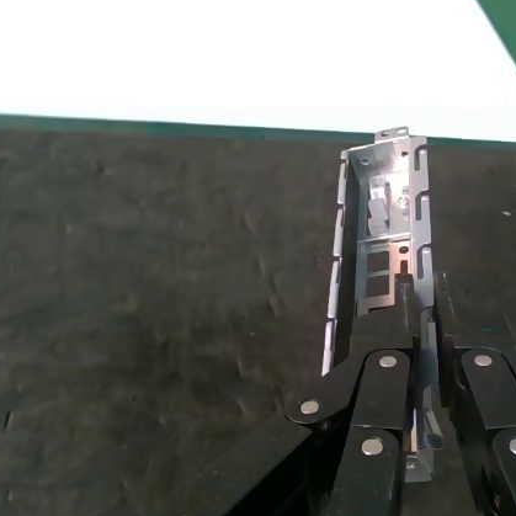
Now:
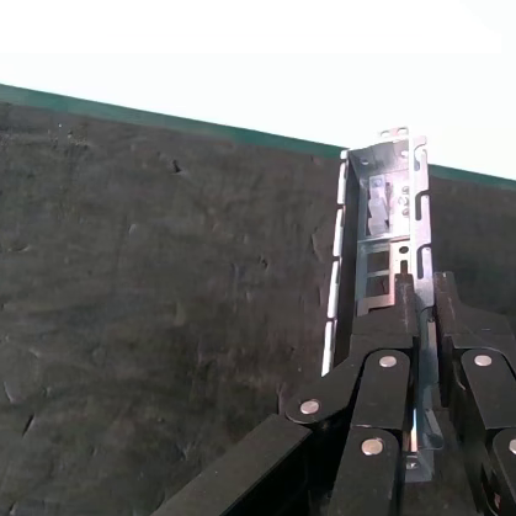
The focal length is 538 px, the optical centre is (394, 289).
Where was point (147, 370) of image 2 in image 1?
[109, 355]
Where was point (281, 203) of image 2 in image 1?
[208, 187]
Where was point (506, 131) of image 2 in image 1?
[415, 92]
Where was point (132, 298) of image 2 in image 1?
[82, 294]
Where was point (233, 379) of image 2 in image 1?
[192, 352]
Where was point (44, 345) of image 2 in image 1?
[6, 348]
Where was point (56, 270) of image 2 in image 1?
[2, 279]
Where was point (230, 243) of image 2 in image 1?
[166, 230]
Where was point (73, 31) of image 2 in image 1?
out of view
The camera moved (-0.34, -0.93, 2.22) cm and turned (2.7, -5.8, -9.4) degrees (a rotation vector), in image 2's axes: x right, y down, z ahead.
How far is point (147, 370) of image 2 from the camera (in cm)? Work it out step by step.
Match in image 1: (109, 355)
Lens distortion: small
Corrected for the turn = (109, 355) rotated by (-2.7, 5.8, 9.4) degrees = (166, 336)
Disparity in y = 336 − 370 = -34 px
Pixels from centre = 336 − 289 = 47 px
Depth = (focal length × move down − pixels from centre × move ahead) / disparity = (538 × (-0.93) − 47 × 2.22) / (-34) = (-500.34 − 104.34) / (-34) = -604.68 / (-34) = 17.8 cm
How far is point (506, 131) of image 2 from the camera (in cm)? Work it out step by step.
Match in image 1: (415, 92)
Lens distortion: small
Corrected for the turn = (415, 92) rotated by (-2.7, 5.8, 9.4) degrees = (499, 128)
Disparity in x = 499 − 506 = -7 px, too small to triangulate
Estimated depth ≈ 52.0 cm
